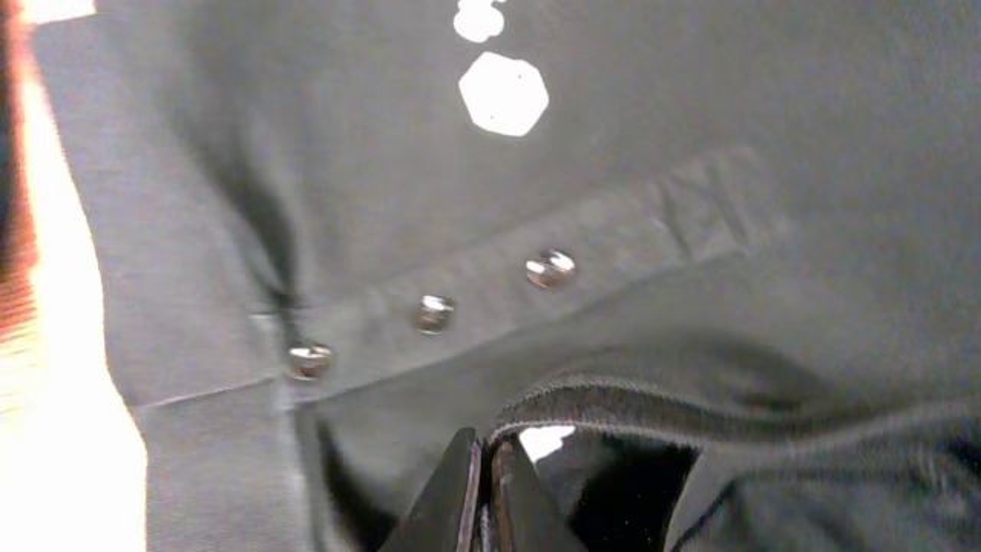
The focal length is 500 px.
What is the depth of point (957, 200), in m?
0.126
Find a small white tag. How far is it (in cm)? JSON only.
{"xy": [501, 85], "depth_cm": 15.0}
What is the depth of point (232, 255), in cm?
14.4
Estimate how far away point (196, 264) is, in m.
0.146
